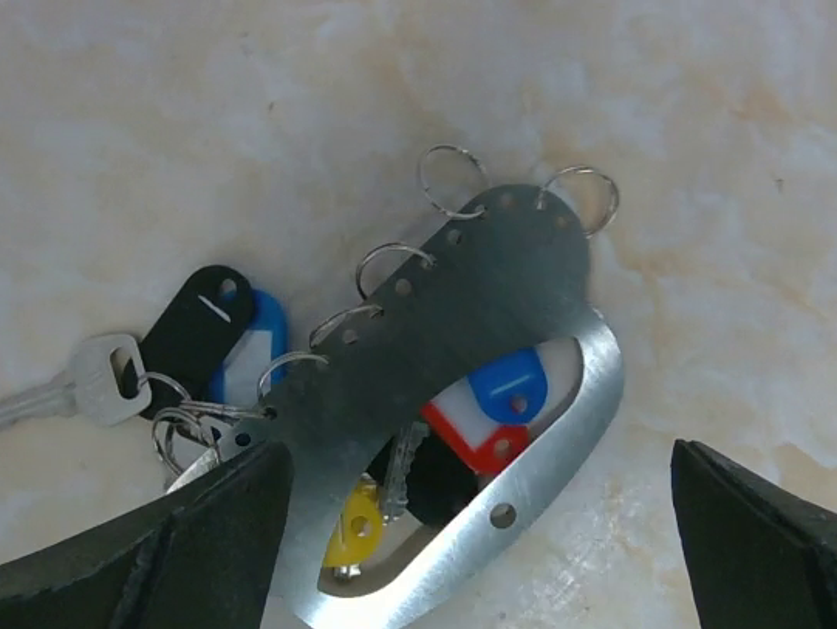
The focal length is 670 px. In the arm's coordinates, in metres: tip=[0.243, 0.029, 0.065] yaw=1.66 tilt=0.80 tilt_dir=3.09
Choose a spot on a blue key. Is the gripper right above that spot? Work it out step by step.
Blue key: at (508, 383)
Going straight down, the gripper lands at: (455, 424)
Offset right in the image ≈ 0.016 m
Offset up in the image ≈ 0.012 m
Image right, in the arm's axes = (cos(yaw), sin(yaw)) = (cos(1.66), sin(1.66)) = (-0.089, 0.996)
Image up, in the arm's axes = (-sin(yaw), cos(yaw)) = (-0.996, -0.089)
Move = offset right × image right + offset up × image up = 0.016 × (-0.089, 0.996) + 0.012 × (-0.996, -0.089) = (-0.013, 0.015) m
Target = tip + move = (0.243, 0.029) + (-0.013, 0.015) = (0.230, 0.044) m
Distance to move = √((-0.013)² + 0.015²) = 0.01985 m
Lined up (within 0.02 m)? 0.01985 < 0.02, so yes
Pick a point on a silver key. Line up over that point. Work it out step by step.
Silver key: at (84, 391)
Going straight down, the gripper lands at: (455, 424)
Offset right in the image ≈ -0.104 m
Offset up in the image ≈ 0.010 m
Image right, in the arm's axes = (cos(yaw), sin(yaw)) = (cos(1.66), sin(1.66)) = (-0.089, 0.996)
Image up, in the arm's axes = (-sin(yaw), cos(yaw)) = (-0.996, -0.089)
Move = offset right × image right + offset up × image up = -0.104 × (-0.089, 0.996) + 0.010 × (-0.996, -0.089) = (-0.001, -0.104) m
Target = tip + move = (0.243, 0.029) + (-0.001, -0.104) = (0.242, -0.075) m
Distance to move = √((-0.001)² + (-0.104)²) = 0.104 m
Already lined up (within 0.02 m)? 0.104 ≥ 0.02, so no
